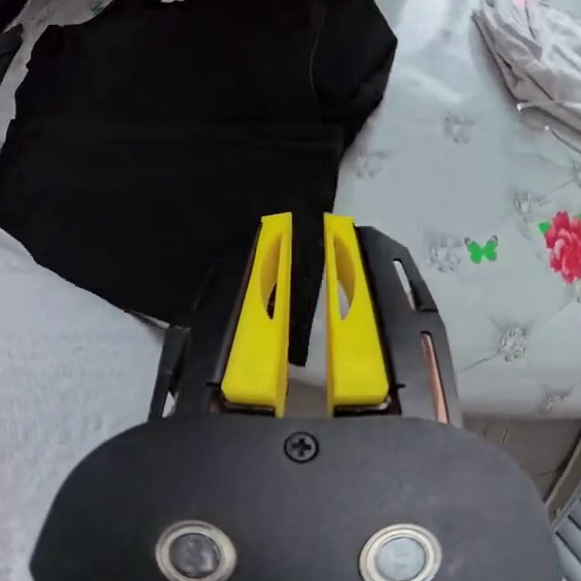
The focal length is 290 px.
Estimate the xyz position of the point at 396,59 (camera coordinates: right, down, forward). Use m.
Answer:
(0.138, -0.282, 0.269)

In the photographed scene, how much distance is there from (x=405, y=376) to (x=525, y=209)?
343mm

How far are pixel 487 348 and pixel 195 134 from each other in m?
0.42

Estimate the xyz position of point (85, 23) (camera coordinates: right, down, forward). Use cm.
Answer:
(-43.0, -50.8, 32.1)

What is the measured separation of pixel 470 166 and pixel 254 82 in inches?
10.97

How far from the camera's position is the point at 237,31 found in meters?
0.28

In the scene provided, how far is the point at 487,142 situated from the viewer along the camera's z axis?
10.47 inches

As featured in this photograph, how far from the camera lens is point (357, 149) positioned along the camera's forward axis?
0.29 meters

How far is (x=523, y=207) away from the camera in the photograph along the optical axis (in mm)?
269

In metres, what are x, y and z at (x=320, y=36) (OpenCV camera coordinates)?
(0.038, -0.305, 0.260)

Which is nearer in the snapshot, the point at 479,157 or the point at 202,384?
the point at 202,384

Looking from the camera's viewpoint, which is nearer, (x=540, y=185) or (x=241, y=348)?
(x=241, y=348)

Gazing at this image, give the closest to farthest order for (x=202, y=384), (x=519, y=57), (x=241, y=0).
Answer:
(x=202, y=384), (x=519, y=57), (x=241, y=0)

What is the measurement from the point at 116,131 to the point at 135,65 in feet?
0.40

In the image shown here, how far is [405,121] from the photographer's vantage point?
276 mm

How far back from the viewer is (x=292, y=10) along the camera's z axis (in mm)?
265

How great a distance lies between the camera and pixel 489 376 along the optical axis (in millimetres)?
282

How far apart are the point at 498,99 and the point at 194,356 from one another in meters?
0.43

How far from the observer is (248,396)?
6.6 centimetres

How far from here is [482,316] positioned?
281 millimetres

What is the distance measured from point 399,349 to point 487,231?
29.0 cm

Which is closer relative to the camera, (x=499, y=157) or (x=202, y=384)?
(x=202, y=384)

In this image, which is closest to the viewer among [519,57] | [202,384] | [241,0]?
[202,384]
